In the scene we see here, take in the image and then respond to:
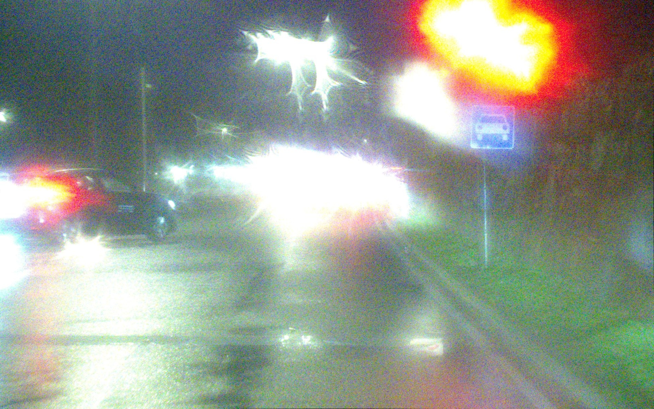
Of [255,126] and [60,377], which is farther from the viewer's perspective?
[255,126]

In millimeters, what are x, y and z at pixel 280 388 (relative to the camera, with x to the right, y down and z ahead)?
(-308, 1313, 8202)

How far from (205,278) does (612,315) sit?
7.46 metres

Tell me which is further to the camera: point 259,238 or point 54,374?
point 259,238

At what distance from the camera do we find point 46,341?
10.4m

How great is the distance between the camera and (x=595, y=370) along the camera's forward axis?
8463 mm

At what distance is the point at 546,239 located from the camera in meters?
15.3

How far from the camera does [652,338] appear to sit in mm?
8902

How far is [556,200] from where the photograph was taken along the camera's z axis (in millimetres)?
16194

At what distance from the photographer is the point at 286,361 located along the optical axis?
9.73 meters

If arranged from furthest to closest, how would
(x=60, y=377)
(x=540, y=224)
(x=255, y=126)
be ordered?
(x=255, y=126), (x=540, y=224), (x=60, y=377)

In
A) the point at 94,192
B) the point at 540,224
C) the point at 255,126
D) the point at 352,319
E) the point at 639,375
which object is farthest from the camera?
the point at 255,126

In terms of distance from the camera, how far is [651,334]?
8.98 meters

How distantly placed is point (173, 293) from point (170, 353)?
4730 mm

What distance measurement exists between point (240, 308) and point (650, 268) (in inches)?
185

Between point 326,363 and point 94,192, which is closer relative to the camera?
point 326,363

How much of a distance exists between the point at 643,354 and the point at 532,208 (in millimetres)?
7729

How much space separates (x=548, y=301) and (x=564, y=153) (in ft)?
15.7

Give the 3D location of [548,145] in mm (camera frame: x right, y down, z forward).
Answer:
(3095, -755, 16120)

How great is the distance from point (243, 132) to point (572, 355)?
2701 inches

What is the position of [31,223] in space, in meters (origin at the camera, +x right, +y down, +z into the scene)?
(-5.66, 0.43, 22.47)

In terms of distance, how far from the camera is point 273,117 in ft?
253

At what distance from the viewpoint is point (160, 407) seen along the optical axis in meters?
7.69
